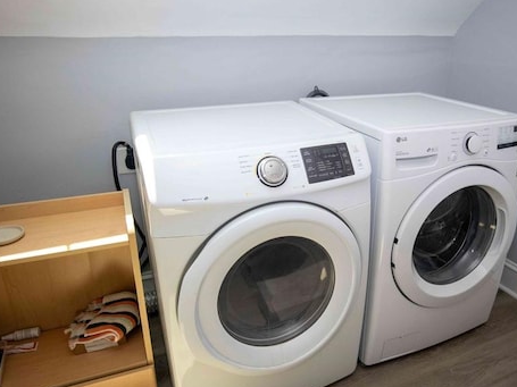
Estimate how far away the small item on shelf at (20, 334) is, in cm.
142.0
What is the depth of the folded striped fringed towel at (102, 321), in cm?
138.5
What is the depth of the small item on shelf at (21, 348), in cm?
136.2
